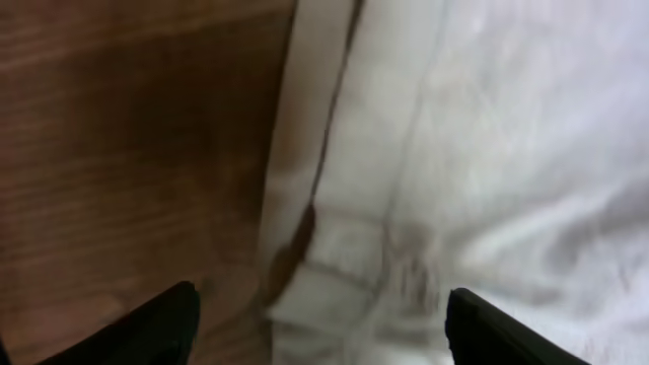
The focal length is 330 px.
Operator: Depth to the point at [563, 97], please. Measure in cm. Format: JSON
Robot: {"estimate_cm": 12.0}
Operator: What distance is the point at [328, 38] from the camera at? Measure in cm. Format: JSON
Robot: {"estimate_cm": 11.1}
Operator: Compare the depth of the point at [147, 313] and the point at [73, 229]. Which is farther? Format: JSON
Robot: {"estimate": "point at [73, 229]"}
Operator: How far off is the point at [293, 200] from whoever took this picture? Measure in cm. Format: JSON
Robot: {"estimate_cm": 12.9}
Operator: At what distance from the camera does the point at [622, 233] appear? Measure in cm. Format: JSON
Robot: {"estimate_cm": 13.8}
Operator: What is the distance between the camera and the point at [617, 107]? Measure in cm. Format: JSON
Robot: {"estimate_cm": 12.1}
Operator: I'd like to know the distance between the point at [617, 107] and the point at [73, 229]. Measure in cm. Format: JSON
Robot: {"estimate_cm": 21.4}
